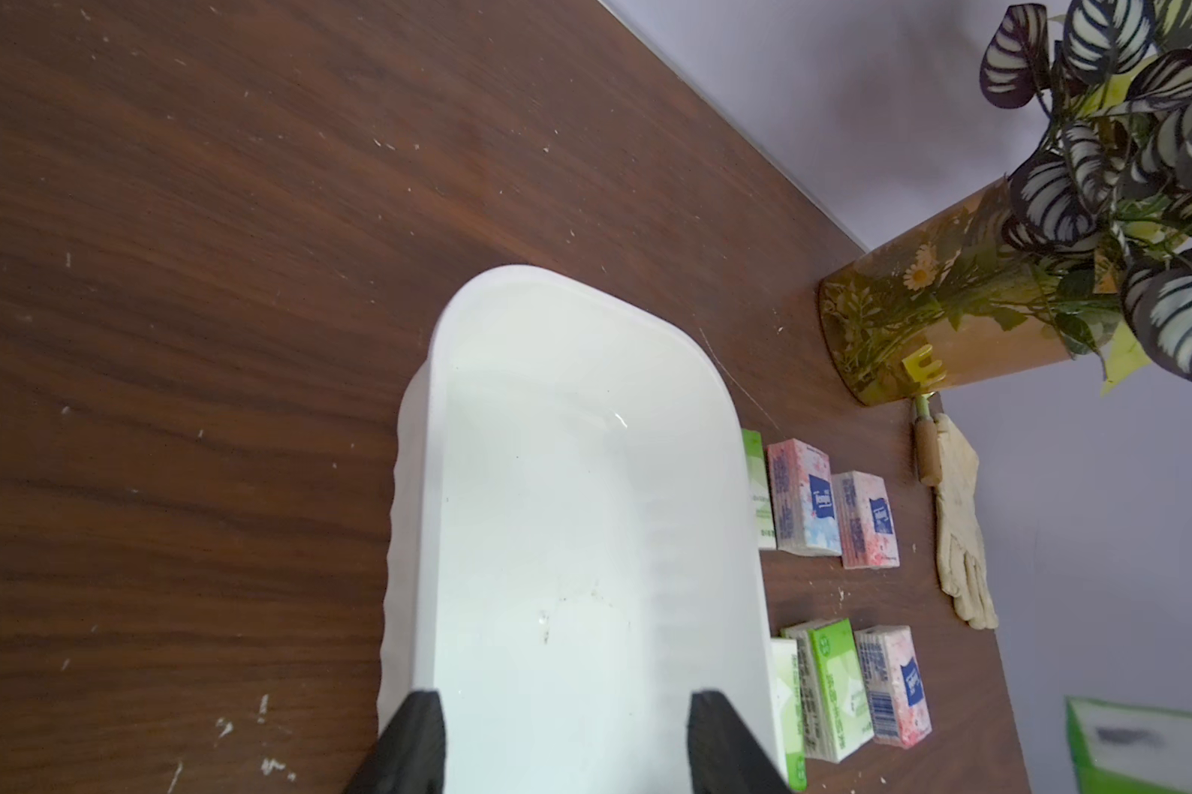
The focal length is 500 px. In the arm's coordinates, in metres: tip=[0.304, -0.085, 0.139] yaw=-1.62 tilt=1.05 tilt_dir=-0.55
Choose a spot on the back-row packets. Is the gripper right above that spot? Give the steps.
Back-row packets: at (802, 499)
Where the gripper would land: (375, 672)
Error right in the image ≈ 0.266 m
Error up in the image ≈ 0.090 m
Image right, in the arm's axes = (cos(yaw), sin(yaw)) = (cos(-1.62), sin(-1.62)) = (-0.049, -0.999)
Image up, in the arm's axes = (-sin(yaw), cos(yaw)) = (0.999, -0.049)
Move = error right * image right + error up * image up = 0.266 * (-0.049, -0.999) + 0.090 * (0.999, -0.049) = (0.077, -0.270) m
New position = tip + move = (0.304, -0.085) + (0.077, -0.270) = (0.381, -0.355) m
Distance to move = sqrt(0.077^2 + (-0.270)^2) = 0.281 m
Lined up (within 0.02 m)? 0.281 >= 0.02, so no
